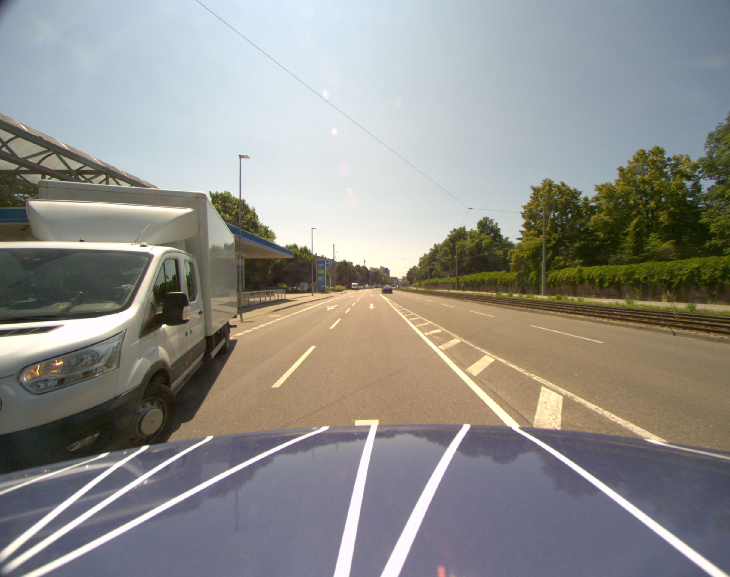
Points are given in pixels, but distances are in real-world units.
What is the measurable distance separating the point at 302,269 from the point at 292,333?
52944 millimetres

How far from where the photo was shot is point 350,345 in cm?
777

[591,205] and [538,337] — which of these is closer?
[538,337]

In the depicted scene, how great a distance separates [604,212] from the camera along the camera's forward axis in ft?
95.3

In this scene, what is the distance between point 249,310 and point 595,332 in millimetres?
18485

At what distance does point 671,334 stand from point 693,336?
65 centimetres

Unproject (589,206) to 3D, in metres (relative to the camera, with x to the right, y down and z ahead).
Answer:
(27.70, -10.13, 32.75)

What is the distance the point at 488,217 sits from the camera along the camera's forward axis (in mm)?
66472

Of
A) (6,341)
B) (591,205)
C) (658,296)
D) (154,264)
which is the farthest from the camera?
(591,205)

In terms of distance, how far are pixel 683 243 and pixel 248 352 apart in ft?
134

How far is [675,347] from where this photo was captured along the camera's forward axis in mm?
6649

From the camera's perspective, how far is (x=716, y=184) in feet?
78.9

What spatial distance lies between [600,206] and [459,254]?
3232 cm

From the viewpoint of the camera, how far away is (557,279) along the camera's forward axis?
29.7 m

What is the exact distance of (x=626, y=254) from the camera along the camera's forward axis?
23543mm

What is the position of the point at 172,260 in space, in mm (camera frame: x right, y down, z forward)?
(-2953, -431, 4342)

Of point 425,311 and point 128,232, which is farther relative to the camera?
point 425,311

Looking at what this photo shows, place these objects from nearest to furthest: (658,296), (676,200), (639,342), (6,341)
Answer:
(6,341) < (639,342) < (658,296) < (676,200)

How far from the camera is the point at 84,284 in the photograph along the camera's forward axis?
4.23 meters

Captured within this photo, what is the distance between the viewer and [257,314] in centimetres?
1720

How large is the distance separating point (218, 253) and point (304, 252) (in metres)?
59.5

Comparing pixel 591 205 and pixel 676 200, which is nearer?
pixel 676 200

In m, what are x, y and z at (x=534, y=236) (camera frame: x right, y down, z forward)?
(22.54, -6.90, 35.53)
